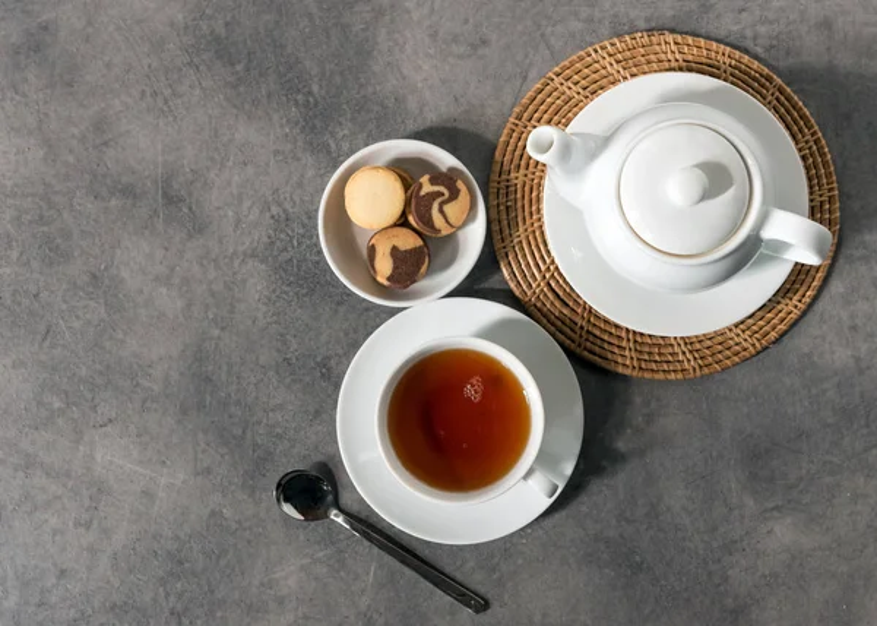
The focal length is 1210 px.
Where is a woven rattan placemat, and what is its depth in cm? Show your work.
Pixel: (532, 240)
Endpoints: (632, 35), (655, 378)
Size in the image = √((655 - 632)² + (378 - 35)²) = 344 px
Physical size ≈ 21.8 cm
Distance from the camera = focal length × physical size / size in the image = 1210 × 21.8 / 344 = 76.7 cm
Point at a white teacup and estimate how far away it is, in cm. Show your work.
Pixel: (516, 470)
Endpoints: (390, 373), (557, 487)
Size in the image = √((557 - 390)² + (487 - 373)²) = 202 px
Physical size ≈ 11.9 cm
Distance from the camera = focal length × physical size / size in the image = 1210 × 11.9 / 202 = 71.3 cm
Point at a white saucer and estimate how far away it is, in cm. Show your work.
Pixel: (655, 302)
Endpoints: (638, 328), (719, 82)
Size in the image = √((719 - 638)² + (328 - 82)²) = 259 px
Physical size ≈ 15.4 cm
Distance from the camera = focal length × physical size / size in the image = 1210 × 15.4 / 259 = 71.9 cm
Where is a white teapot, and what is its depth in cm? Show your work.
Pixel: (676, 196)
Endpoints: (526, 146), (828, 249)
Size in the image = √((828 - 526)² + (249 - 146)²) = 319 px
Physical size ≈ 16.4 cm
Distance from the camera = focal length × physical size / size in the image = 1210 × 16.4 / 319 = 62.2 cm
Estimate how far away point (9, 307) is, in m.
0.818
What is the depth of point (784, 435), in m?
0.793
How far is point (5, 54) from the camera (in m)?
0.818
